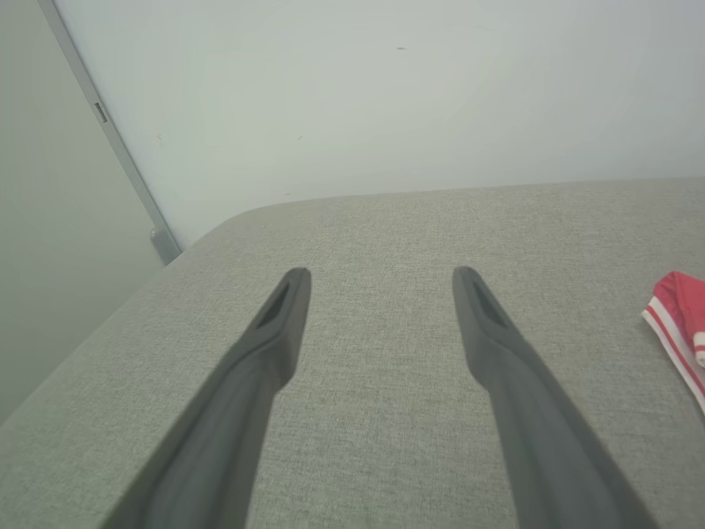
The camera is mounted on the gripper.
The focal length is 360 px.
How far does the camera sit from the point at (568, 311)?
~23.1 cm
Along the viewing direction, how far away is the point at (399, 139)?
~62.2 cm
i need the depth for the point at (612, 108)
~49.3 cm
